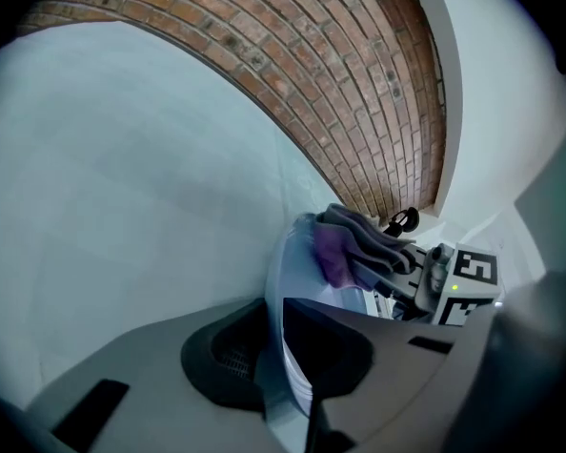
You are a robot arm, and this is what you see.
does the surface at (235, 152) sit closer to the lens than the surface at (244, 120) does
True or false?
true
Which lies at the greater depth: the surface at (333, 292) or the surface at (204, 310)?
the surface at (333, 292)
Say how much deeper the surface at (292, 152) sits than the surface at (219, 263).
27.2 cm
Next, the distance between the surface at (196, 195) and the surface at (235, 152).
9.9 cm
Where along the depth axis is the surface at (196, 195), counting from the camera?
11.0 cm
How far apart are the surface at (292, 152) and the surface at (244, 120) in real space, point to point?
17.6 cm
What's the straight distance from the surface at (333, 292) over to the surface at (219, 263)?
16.4 cm
